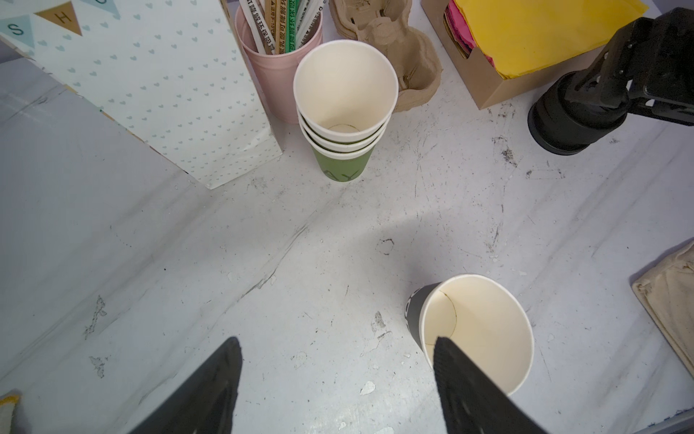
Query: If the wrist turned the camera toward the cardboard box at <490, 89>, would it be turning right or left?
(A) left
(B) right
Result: B
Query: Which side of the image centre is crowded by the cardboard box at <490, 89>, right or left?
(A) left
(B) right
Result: B
